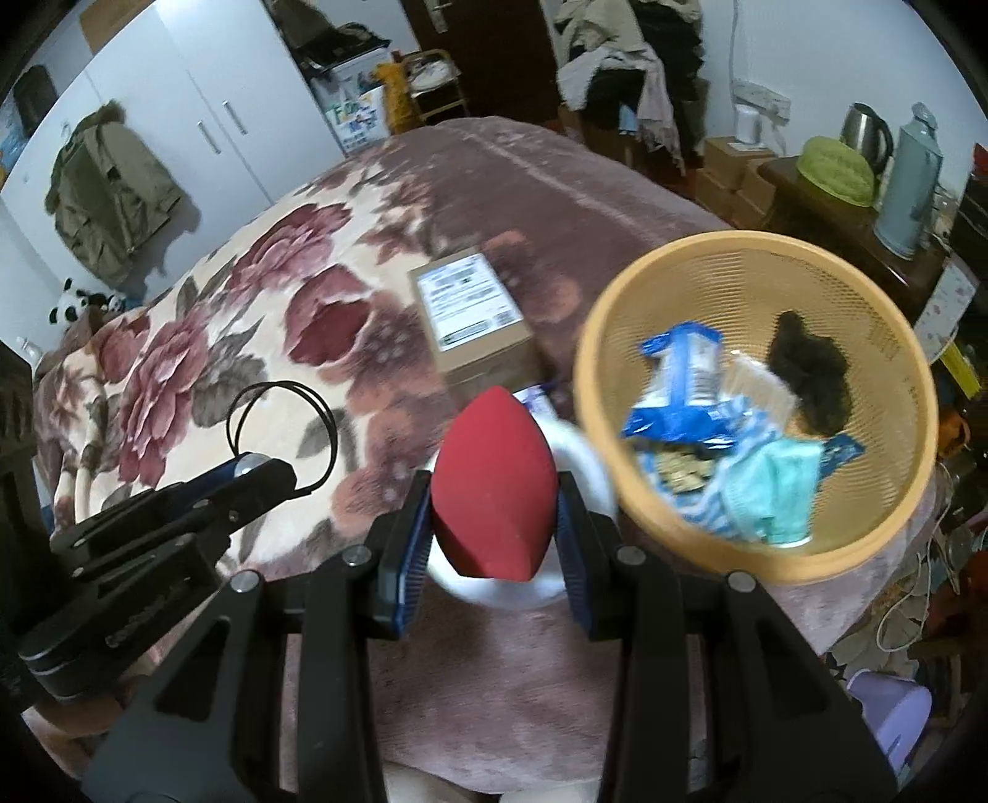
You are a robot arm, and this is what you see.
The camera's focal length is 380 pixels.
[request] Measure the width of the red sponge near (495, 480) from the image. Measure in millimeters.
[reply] 36 mm
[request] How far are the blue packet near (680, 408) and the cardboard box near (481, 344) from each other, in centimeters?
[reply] 17.3 cm
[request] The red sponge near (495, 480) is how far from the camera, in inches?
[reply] 4.0 in
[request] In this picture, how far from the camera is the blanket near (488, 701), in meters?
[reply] 0.212 m
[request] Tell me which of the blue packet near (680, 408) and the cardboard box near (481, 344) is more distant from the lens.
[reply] The cardboard box
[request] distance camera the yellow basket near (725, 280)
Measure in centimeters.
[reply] 28.0 cm
